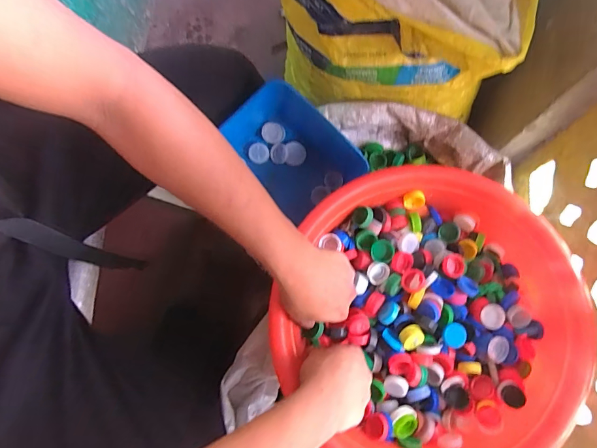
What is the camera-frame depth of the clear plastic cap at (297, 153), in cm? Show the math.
Opposite edges: (295, 140), (295, 166)
Real span parallel to the image plane ≈ 4.2 cm
Apparent span = 166 - 140 = 26 px
Focal length ≈ 370 px
Depth = focal length · real span / apparent span = 370 · 4.2 / 26 = 59.8 cm
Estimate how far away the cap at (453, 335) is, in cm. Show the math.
Opposite edges: (454, 322), (454, 349)
Real span parallel to the image plane ≈ 3.7 cm
Apparent span = 349 - 322 = 27 px
Depth = focal length · real span / apparent span = 370 · 3.7 / 27 = 50.7 cm
